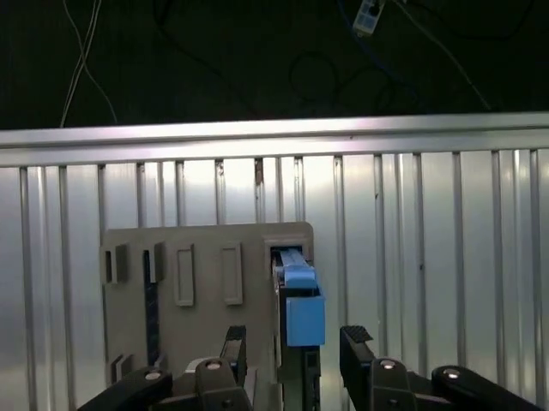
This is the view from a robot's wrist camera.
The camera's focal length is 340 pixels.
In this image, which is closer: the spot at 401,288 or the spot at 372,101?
the spot at 401,288
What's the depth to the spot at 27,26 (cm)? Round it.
117 cm
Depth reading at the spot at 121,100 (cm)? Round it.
117 cm
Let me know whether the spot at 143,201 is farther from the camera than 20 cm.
yes
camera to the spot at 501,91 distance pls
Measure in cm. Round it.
116 cm
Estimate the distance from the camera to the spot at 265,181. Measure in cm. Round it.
34 cm
